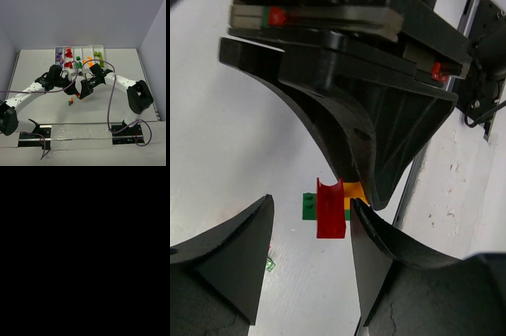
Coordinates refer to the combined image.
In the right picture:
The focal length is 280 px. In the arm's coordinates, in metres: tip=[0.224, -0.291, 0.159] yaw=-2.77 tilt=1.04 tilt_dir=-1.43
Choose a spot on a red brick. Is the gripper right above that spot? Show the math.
Red brick: at (329, 211)
Going straight down, the gripper lands at: (298, 201)
Error right in the picture ~ 0.012 m
Error up in the picture ~ -0.005 m
Picture right, in the arm's axes = (cos(yaw), sin(yaw)) = (cos(-2.77), sin(-2.77)) = (-0.932, -0.363)
Picture up, in the arm's axes = (-sin(yaw), cos(yaw)) = (0.363, -0.932)
Move = error right * picture right + error up * picture up = 0.012 * (-0.932, -0.363) + (-0.005) * (0.363, -0.932) = (-0.013, 0.000) m
New position = tip + move = (0.224, -0.291) + (-0.013, 0.000) = (0.211, -0.291) m
Distance to move = sqrt((-0.013)**2 + 0.000**2) = 0.013 m
Lined up (within 0.02 m)? 0.013 < 0.02, so yes
